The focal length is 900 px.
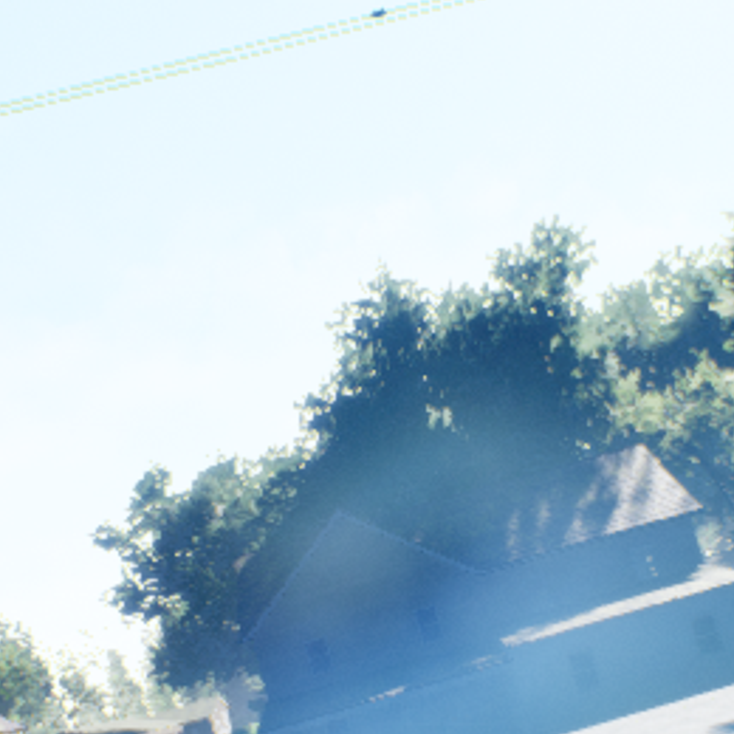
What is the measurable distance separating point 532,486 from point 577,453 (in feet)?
42.3

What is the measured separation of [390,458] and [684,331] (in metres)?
31.1

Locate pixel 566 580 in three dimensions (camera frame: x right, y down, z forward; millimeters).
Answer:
(8845, 9448, 38538)

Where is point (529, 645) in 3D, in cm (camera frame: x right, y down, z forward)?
(623, 1061, 3285)

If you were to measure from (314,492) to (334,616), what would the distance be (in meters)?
15.8

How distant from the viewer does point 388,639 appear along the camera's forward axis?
37937mm

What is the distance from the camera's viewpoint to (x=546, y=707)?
32.1m

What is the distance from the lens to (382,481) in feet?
177

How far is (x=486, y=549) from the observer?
1572 inches

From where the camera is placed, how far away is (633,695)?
32.1m

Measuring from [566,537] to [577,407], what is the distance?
16436mm

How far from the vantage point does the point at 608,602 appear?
3584cm

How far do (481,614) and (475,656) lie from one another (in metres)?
3.51

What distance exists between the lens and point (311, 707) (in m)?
33.8

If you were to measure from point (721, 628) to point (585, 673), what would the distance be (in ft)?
18.2

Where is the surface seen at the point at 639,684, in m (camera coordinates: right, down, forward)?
(10.45, 12.07, 32.26)

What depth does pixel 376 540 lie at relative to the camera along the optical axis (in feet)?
129

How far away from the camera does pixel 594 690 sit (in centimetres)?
3226
